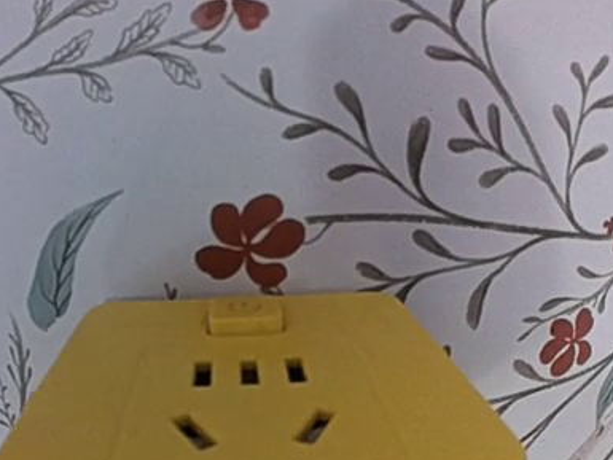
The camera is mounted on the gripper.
The estimated distance from the surface at (x=324, y=282) to the surface at (x=258, y=93) is 3.8 centimeters.
The estimated distance from the surface at (x=233, y=198) to the surface at (x=86, y=444) is 5.4 centimeters.
The estimated distance from the surface at (x=163, y=214) to the surface at (x=605, y=403) is 11.7 centimeters.
For the surface at (x=86, y=444) versus the surface at (x=233, y=198), closer to the camera is the surface at (x=86, y=444).
The surface at (x=566, y=449) sits 12.3 centimeters from the camera.
The camera sees the surface at (x=163, y=214) at a depth of 9.8 centimeters.
In terms of distance to the camera, between the surface at (x=258, y=93) and the surface at (x=605, y=403) the larger belongs to the surface at (x=605, y=403).
Along the camera's viewing axis, the surface at (x=324, y=282) is 10.5 centimeters out.
